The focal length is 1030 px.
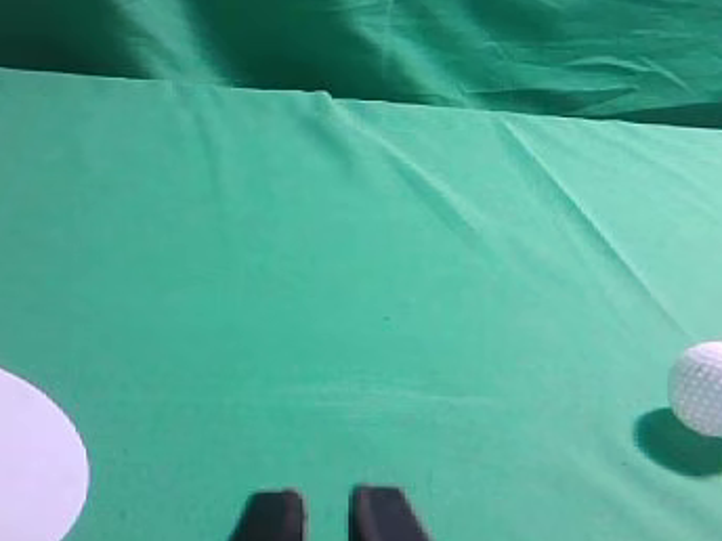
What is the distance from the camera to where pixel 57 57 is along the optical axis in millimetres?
697

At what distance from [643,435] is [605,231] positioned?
19.7 cm

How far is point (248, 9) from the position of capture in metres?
0.720

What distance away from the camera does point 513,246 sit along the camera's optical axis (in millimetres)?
575

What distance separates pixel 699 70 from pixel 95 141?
0.480m

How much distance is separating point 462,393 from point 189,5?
1.280 feet

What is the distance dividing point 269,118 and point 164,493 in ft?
1.206

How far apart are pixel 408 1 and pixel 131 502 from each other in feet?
1.619

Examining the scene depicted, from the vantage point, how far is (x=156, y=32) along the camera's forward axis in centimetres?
70.6

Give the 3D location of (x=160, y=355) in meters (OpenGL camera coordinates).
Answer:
(-0.083, -0.035, -0.425)

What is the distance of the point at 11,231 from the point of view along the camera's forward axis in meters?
0.489

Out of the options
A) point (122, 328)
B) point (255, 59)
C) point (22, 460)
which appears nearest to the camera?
point (22, 460)

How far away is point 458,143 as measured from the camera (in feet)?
2.280

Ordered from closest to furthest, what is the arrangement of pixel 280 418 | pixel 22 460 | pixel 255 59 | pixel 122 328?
pixel 22 460, pixel 280 418, pixel 122 328, pixel 255 59

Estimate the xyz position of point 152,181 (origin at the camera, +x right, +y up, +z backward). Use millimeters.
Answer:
(-115, 49, -567)

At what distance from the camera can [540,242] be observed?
58.6cm

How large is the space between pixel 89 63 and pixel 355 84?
19.2 cm

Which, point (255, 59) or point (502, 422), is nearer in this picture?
point (502, 422)

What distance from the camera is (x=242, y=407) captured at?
40.6 cm

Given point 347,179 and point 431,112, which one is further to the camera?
point 431,112

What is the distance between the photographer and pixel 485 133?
28.48 inches

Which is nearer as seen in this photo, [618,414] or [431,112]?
[618,414]

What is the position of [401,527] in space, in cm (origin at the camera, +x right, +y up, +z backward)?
(0.4, -2.6, -10.6)
